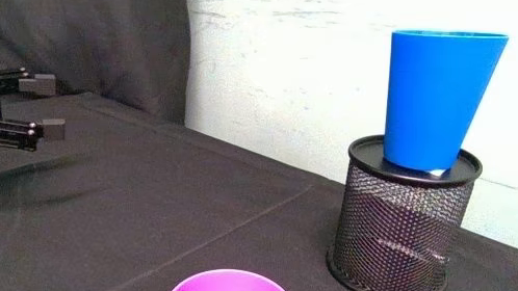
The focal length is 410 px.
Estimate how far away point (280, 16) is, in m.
0.792
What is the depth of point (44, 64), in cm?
78.7
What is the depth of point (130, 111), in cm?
74.7
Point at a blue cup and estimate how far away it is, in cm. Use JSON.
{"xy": [441, 70], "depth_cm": 23.0}
